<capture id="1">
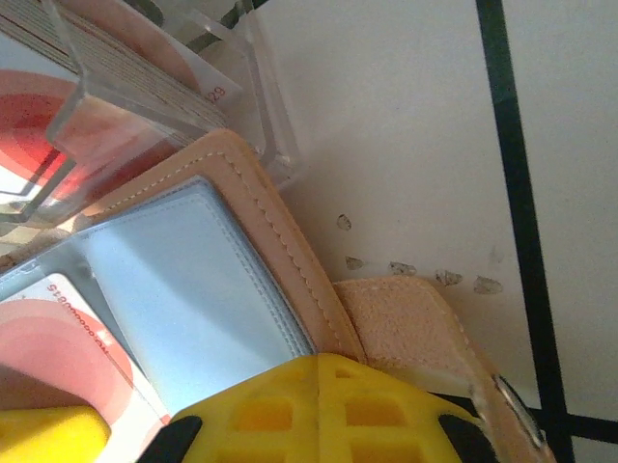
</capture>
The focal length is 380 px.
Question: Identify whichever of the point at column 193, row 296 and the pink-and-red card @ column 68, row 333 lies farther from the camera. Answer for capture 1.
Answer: the pink-and-red card @ column 68, row 333

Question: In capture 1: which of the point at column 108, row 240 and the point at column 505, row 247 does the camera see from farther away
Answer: the point at column 108, row 240

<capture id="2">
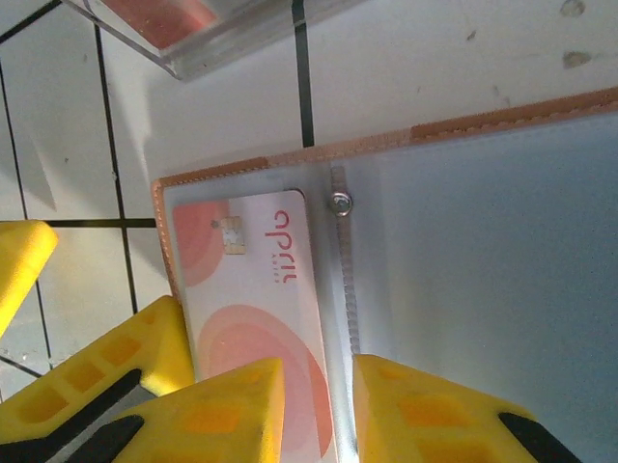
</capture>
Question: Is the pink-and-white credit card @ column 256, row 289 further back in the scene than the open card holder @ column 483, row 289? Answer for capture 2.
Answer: yes

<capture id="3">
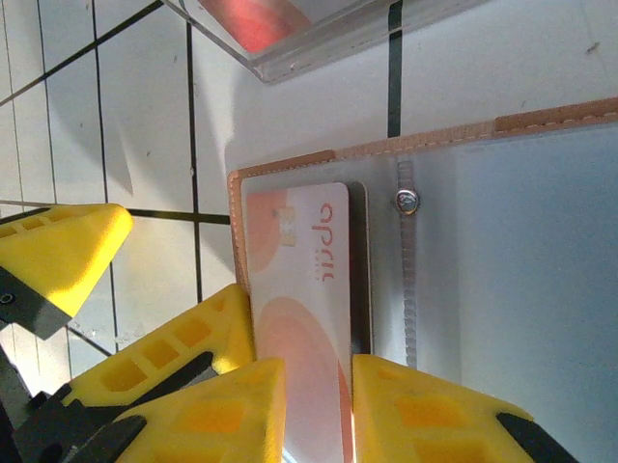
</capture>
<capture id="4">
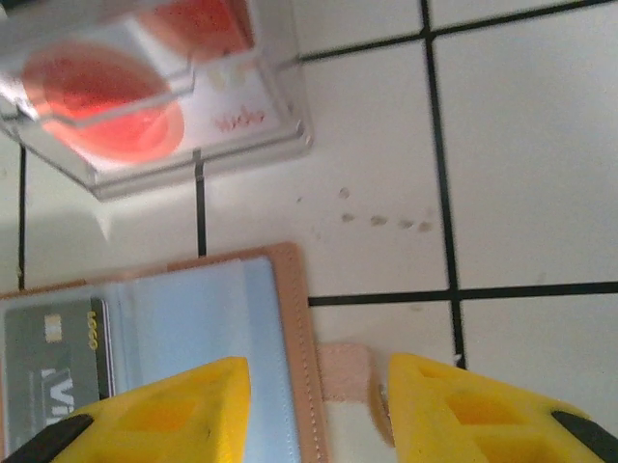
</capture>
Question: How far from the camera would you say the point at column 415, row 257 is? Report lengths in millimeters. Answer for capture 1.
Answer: 80 millimeters

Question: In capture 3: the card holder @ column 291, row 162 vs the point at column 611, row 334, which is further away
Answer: the card holder @ column 291, row 162

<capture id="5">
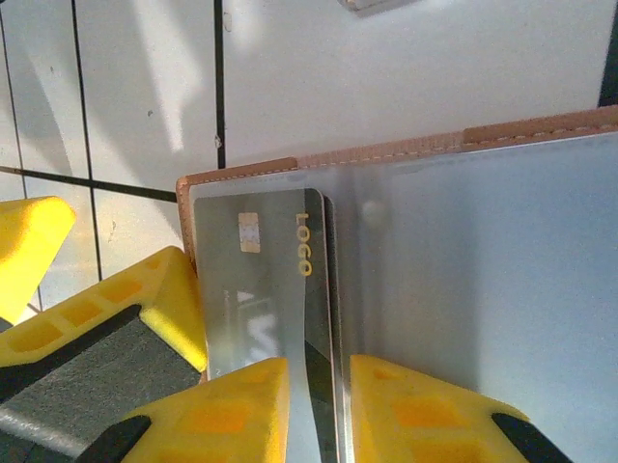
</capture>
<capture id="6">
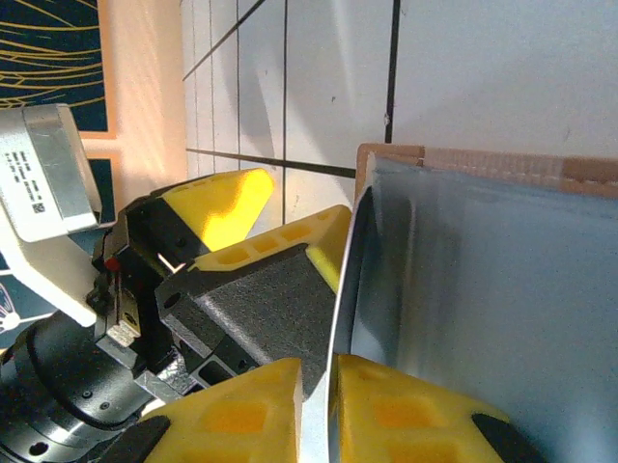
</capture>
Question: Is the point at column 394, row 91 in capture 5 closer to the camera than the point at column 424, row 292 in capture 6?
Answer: yes

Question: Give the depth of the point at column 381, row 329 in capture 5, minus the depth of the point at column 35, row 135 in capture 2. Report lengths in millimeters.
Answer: -111 millimeters

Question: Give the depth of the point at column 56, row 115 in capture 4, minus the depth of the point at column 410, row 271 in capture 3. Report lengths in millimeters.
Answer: 39 millimeters

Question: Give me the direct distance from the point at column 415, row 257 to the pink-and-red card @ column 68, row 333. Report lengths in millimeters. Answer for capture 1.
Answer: 111 millimeters

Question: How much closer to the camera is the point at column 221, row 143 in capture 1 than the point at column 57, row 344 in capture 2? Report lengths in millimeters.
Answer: 147 millimeters

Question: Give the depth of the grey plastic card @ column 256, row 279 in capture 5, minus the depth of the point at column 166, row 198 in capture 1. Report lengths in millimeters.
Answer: 22 millimeters

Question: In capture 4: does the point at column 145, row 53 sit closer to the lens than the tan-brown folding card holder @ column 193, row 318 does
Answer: yes

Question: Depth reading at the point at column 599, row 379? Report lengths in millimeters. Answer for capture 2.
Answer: 78 millimeters

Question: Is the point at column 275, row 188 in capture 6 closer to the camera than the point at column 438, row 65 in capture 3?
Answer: no

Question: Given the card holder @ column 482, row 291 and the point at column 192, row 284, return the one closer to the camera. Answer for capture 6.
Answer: the card holder @ column 482, row 291

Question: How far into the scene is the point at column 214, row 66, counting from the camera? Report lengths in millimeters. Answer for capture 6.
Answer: 373 millimeters

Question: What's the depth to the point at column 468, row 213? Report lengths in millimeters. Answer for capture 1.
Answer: 71 millimeters

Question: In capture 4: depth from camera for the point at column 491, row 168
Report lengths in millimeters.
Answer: 137 millimeters

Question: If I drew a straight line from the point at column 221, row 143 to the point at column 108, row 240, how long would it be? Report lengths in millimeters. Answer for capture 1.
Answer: 45 millimeters

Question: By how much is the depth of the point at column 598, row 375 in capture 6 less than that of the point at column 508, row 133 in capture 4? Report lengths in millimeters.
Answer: 67 millimeters

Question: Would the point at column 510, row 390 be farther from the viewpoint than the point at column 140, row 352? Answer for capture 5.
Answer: no

